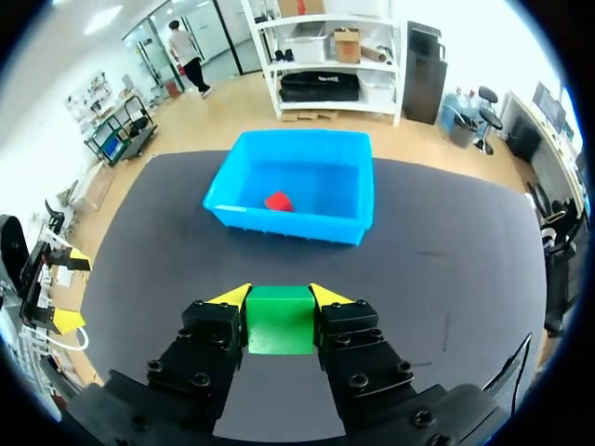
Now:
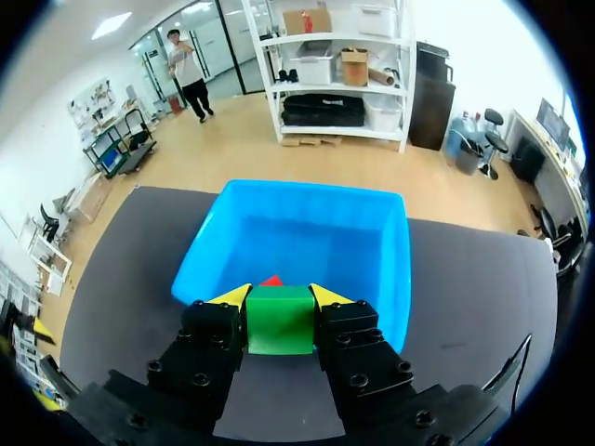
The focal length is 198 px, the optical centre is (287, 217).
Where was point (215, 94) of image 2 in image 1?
[211, 76]
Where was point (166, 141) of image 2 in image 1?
[167, 124]
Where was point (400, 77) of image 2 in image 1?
[393, 55]
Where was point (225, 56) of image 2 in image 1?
[220, 39]
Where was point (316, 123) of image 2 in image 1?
[313, 98]
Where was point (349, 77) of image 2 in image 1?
[342, 55]
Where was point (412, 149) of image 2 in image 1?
[406, 122]
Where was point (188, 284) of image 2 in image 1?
[214, 203]
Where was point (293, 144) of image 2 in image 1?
[291, 119]
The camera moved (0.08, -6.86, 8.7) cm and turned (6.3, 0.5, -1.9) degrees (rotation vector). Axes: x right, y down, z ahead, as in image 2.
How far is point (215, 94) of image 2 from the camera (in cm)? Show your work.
Same point in image 1: (211, 76)
Lens distortion: too large to triangulate
Depth by eye ≈ 295.2 cm
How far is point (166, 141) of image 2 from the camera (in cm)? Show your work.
Same point in image 1: (167, 124)
Lens distortion: too large to triangulate
Depth by eye ≈ 236.1 cm
